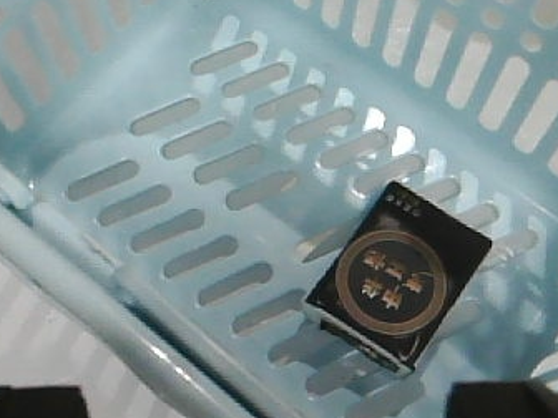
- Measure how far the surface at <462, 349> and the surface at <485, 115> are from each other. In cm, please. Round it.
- About 11 cm apart.
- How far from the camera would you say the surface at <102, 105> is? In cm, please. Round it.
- It's roughly 42 cm from the lens.
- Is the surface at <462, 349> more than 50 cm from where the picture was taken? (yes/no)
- No
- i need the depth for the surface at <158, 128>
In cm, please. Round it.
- 42 cm, roughly.
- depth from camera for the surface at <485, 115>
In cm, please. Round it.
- Roughly 39 cm from the viewpoint.
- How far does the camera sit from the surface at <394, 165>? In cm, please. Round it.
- Approximately 42 cm.
